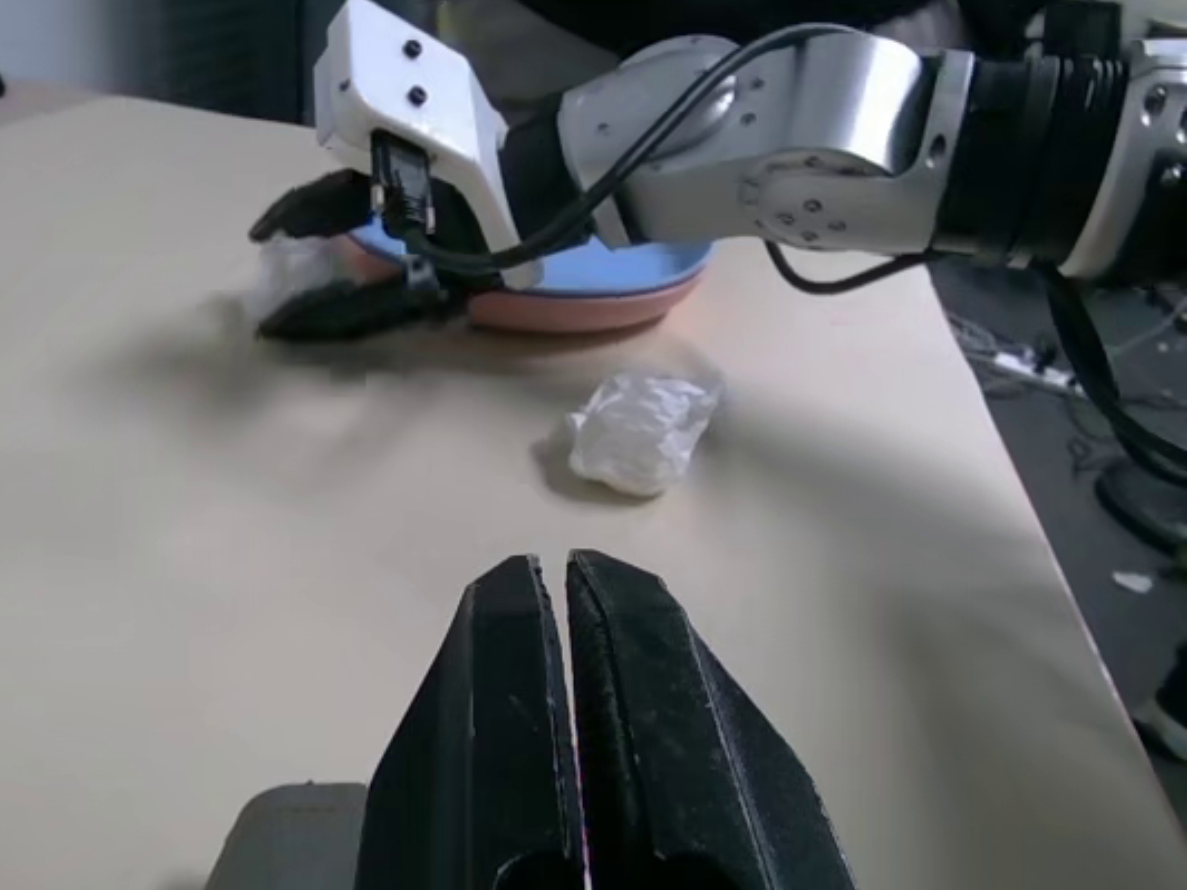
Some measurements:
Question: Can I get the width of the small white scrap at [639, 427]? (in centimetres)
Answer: Approximately 4.6 centimeters.

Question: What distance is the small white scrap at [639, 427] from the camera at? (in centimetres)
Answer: Approximately 29.9 centimeters.

